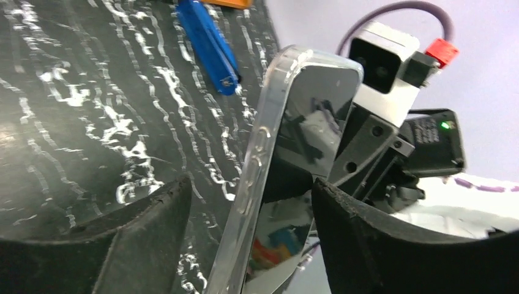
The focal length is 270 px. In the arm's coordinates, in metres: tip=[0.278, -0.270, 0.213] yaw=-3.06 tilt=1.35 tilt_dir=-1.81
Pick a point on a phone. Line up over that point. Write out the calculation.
Phone: at (312, 81)
Spot straight below the gripper: (250, 181)
Error right in the picture ≈ -0.030 m, ignoring height (the point only appears right of the landing spot because of the viewpoint)
Error up in the picture ≈ 0.030 m
Picture right, in the arm's axes = (cos(yaw), sin(yaw)) = (cos(-3.06), sin(-3.06)) = (-0.997, -0.082)
Picture up, in the arm's axes = (-sin(yaw), cos(yaw)) = (0.082, -0.997)
Move = error right × picture right + error up × picture up = -0.030 × (-0.997, -0.082) + 0.030 × (0.082, -0.997) = (0.032, -0.027) m
Goal = tip + move = (0.278, -0.270) + (0.032, -0.027) = (0.310, -0.297) m
Length of the move = √(0.032² + (-0.027)²) = 0.042 m
Lined up before the move (within 0.02 m)? 0.042 ≥ 0.02, so no
